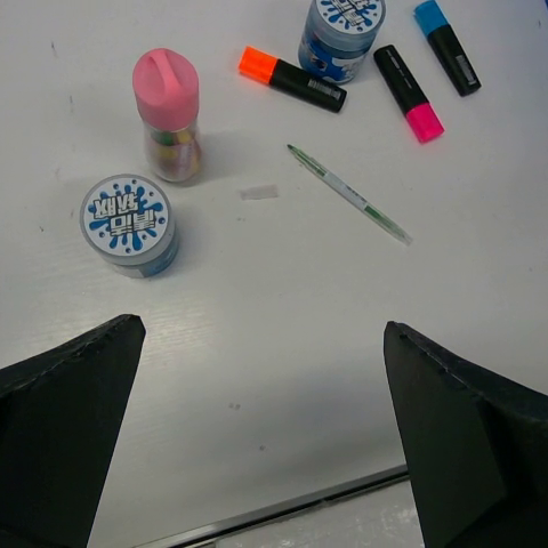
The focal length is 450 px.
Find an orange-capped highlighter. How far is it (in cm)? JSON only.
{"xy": [259, 65], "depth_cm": 41.5}
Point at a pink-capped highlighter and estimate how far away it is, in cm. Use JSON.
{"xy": [411, 99], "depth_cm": 43.2}
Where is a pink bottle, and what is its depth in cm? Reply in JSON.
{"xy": [166, 79], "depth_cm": 27.4}
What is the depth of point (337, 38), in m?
0.376
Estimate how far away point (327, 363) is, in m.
0.386
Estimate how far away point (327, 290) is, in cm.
39.8
